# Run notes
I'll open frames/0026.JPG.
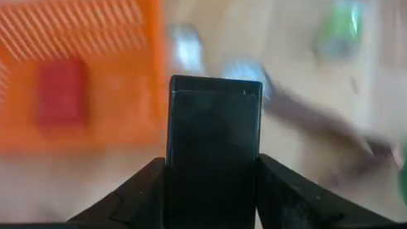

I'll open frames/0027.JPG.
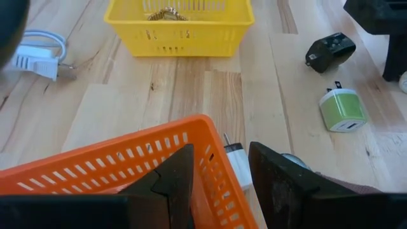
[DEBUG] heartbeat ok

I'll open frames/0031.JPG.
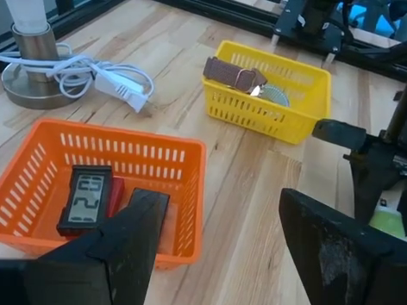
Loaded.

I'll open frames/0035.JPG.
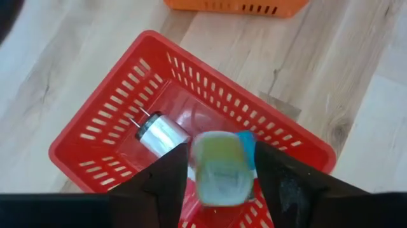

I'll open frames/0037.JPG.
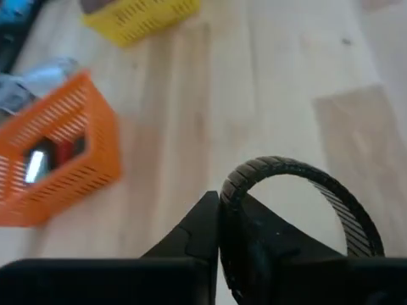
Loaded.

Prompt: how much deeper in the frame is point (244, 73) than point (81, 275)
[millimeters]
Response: 224

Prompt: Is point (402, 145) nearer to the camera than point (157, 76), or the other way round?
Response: point (402, 145)

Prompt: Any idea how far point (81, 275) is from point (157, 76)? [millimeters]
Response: 298

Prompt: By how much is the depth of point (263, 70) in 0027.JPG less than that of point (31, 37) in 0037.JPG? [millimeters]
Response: 293

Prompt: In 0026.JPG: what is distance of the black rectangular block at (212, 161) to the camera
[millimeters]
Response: 96

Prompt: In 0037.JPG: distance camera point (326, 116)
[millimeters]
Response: 204

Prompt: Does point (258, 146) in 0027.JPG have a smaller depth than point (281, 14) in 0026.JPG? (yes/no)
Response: Yes

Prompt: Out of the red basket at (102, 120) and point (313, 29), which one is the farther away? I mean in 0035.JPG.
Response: point (313, 29)

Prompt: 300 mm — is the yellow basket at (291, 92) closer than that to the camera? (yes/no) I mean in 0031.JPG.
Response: No

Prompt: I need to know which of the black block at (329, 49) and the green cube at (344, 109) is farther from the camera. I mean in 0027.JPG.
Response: black block

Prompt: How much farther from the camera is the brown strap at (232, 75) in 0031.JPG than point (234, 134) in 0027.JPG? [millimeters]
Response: 113

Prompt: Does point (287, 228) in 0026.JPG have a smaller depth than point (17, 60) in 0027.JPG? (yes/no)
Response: Yes

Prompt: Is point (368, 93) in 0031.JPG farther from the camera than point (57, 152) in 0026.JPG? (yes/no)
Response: Yes

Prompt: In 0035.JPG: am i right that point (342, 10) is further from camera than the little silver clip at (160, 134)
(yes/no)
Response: Yes

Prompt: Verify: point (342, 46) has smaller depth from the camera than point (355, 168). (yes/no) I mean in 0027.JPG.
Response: No

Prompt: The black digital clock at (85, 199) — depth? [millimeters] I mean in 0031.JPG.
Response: 231

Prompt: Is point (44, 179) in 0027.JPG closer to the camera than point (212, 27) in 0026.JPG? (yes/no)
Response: Yes

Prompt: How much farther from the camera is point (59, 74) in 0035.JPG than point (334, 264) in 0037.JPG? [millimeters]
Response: 174

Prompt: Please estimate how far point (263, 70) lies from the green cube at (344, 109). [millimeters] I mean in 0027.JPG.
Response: 99

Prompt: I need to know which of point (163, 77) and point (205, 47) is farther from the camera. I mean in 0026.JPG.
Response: point (205, 47)

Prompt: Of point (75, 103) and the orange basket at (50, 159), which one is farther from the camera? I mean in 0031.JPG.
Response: point (75, 103)

